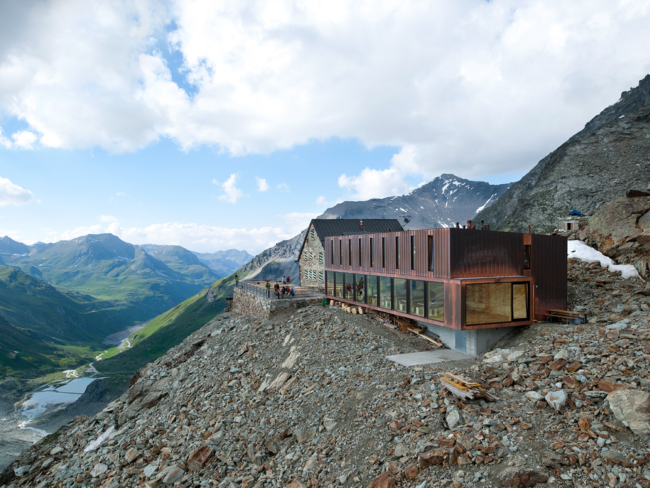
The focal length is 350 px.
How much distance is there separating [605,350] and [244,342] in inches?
821

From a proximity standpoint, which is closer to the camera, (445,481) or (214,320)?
(445,481)

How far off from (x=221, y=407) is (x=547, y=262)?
19.2 metres

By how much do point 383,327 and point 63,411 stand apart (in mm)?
84955

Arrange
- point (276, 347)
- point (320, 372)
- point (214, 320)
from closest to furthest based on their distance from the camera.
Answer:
point (320, 372) → point (276, 347) → point (214, 320)

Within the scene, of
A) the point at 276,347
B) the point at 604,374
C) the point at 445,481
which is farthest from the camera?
the point at 276,347

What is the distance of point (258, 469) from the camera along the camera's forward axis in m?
12.5

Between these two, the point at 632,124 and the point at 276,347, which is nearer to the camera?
the point at 276,347

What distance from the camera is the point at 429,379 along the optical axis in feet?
43.6

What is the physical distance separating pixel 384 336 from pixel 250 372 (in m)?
8.38

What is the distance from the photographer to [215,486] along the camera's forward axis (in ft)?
42.2

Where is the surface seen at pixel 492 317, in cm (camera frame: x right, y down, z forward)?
(837, 367, 1726)

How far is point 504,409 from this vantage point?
33.7ft

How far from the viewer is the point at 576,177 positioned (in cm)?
6474

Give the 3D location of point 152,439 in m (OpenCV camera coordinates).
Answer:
(-8.70, 9.86, 17.66)

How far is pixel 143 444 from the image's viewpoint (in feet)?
57.3

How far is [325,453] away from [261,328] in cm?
1568

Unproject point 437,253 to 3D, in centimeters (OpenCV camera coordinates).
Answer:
(585, 53, 1802)

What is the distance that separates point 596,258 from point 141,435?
29622 mm

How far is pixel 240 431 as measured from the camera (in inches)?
601

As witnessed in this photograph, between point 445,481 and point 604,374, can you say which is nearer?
point 445,481

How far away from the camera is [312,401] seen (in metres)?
15.0

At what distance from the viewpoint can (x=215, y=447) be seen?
582 inches
